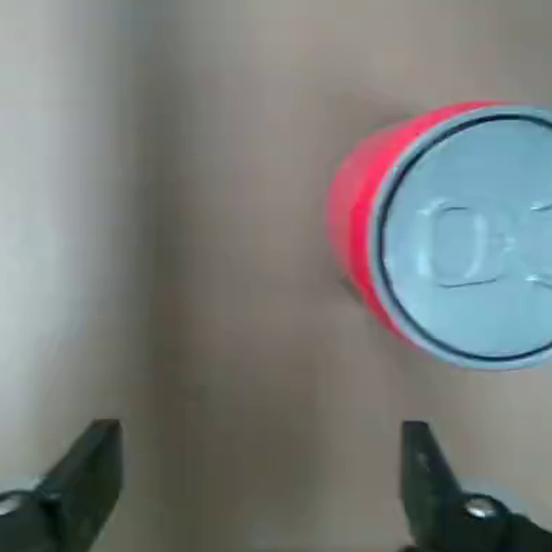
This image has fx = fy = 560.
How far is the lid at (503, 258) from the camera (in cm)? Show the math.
Physical size ≈ 16.4 cm
Endpoints: (503, 107), (503, 368)
Apparent size = 368 - 107 = 261 px
Distance from the camera = focal length * physical size / apparent size = 560 * 16.4 / 261 = 35.2 cm
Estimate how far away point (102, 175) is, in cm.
53.7
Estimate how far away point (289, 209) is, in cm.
54.5
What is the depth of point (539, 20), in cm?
52.3
